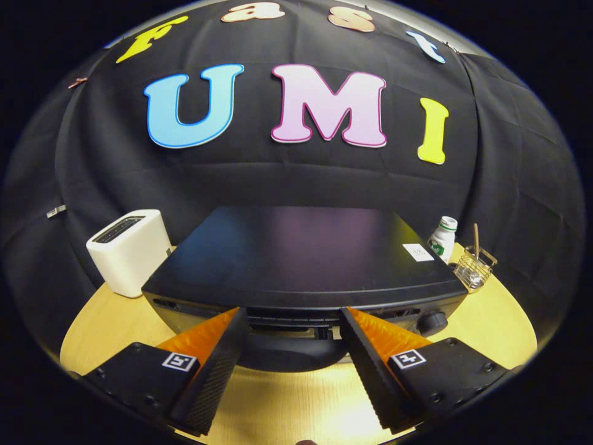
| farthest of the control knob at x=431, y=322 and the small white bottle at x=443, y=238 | The small white bottle |
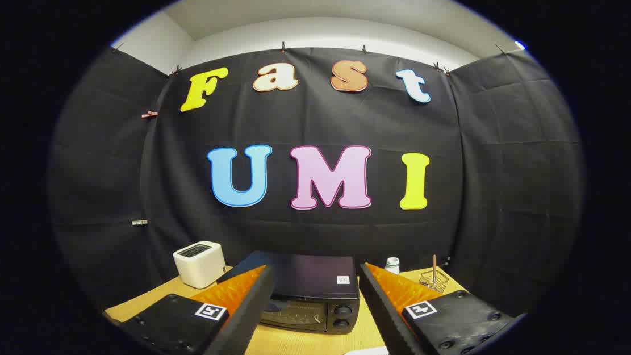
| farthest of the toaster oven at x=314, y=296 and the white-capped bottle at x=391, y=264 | The white-capped bottle |
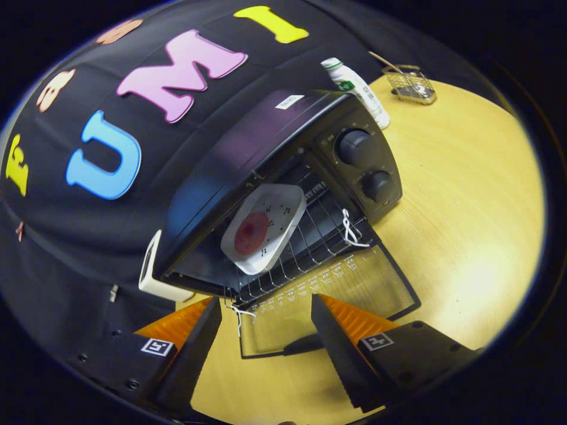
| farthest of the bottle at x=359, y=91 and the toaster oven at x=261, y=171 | The bottle |
